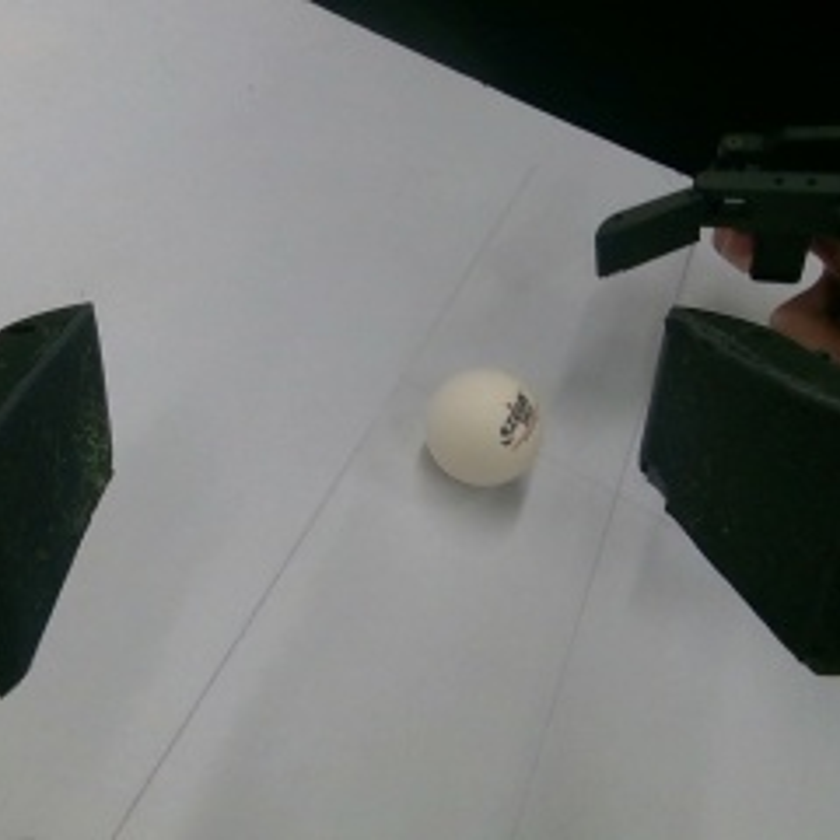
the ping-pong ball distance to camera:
24.7 centimeters
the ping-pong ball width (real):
3.7 centimeters
